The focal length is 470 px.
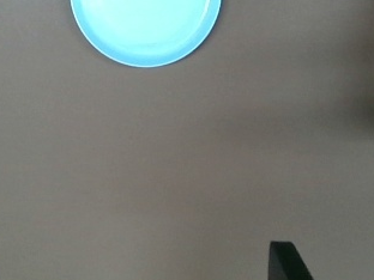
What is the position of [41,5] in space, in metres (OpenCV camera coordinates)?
(-0.185, -0.171, 0.566)

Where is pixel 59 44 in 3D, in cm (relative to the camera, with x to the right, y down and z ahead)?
(-16.4, -12.2, 58.0)

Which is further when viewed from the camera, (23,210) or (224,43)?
(23,210)

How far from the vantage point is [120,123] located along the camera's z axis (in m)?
0.613

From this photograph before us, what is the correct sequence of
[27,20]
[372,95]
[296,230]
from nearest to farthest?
1. [27,20]
2. [372,95]
3. [296,230]

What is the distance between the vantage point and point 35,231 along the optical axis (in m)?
0.653

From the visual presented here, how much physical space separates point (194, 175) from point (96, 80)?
7.18 inches

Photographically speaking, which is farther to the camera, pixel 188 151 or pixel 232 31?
pixel 188 151

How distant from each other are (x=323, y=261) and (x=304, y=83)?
25.6cm

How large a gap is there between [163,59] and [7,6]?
0.210 m

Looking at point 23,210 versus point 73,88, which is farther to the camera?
point 23,210

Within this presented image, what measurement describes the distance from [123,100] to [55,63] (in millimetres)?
100

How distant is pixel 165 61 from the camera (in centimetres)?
57.5

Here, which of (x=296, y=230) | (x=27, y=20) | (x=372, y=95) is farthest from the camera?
(x=296, y=230)

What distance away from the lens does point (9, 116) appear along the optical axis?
60.5 centimetres

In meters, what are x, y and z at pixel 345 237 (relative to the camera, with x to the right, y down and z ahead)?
(0.218, 0.133, 0.669)

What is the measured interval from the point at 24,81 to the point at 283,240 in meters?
0.412

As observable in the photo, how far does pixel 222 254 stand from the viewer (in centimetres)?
67.1

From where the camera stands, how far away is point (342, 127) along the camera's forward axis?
2.048 feet

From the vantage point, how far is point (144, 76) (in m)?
0.596

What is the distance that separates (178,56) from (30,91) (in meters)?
0.200

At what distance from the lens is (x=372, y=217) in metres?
0.662

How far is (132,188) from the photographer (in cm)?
63.9
